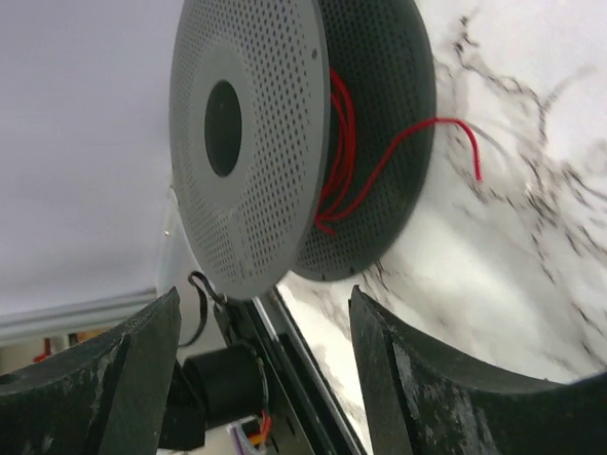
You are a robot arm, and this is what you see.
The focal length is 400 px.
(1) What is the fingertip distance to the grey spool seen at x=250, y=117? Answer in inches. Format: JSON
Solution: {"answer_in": 3.9}
